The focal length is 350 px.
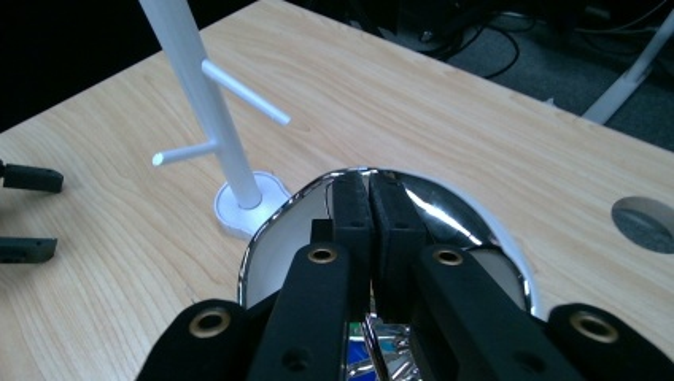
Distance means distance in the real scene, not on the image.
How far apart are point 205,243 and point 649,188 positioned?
1.166 ft

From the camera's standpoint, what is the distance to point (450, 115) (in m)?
0.341

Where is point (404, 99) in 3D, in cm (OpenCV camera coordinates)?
(7.1, -9.5, 36.0)

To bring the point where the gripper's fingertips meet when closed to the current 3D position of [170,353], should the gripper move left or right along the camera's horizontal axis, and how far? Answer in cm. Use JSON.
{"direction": "left", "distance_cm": 3.4}

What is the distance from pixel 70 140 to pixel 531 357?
1.480 feet

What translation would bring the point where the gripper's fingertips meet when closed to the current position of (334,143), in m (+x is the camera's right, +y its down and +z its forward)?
(-0.011, -0.051, 0.218)

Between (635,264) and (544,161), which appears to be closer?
(635,264)

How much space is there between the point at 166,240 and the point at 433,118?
266 mm

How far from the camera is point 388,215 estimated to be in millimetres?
84

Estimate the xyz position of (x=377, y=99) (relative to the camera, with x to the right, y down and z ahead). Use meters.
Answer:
(0.043, -0.096, 0.364)

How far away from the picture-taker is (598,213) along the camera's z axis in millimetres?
263

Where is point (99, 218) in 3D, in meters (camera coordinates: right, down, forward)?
(-0.207, 0.025, 0.300)

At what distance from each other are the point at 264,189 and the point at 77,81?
638mm

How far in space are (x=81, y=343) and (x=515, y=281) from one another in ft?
0.899

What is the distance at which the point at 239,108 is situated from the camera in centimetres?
37.4

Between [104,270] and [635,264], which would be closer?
[635,264]

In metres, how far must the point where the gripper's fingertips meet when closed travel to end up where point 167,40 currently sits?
0.129

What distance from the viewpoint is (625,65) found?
1.355 metres

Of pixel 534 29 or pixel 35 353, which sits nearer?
pixel 35 353

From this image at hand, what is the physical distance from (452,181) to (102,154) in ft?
1.119

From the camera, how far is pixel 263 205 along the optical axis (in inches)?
10.94

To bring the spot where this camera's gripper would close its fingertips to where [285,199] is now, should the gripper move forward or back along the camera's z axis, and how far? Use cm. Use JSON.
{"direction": "forward", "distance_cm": 17.1}

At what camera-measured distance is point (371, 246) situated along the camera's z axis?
8.2 centimetres

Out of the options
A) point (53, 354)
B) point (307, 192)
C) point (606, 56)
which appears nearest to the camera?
point (307, 192)

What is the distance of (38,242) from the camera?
26.3 centimetres

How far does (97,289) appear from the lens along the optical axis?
259mm

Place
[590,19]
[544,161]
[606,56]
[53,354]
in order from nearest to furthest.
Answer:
[53,354] < [544,161] < [606,56] < [590,19]
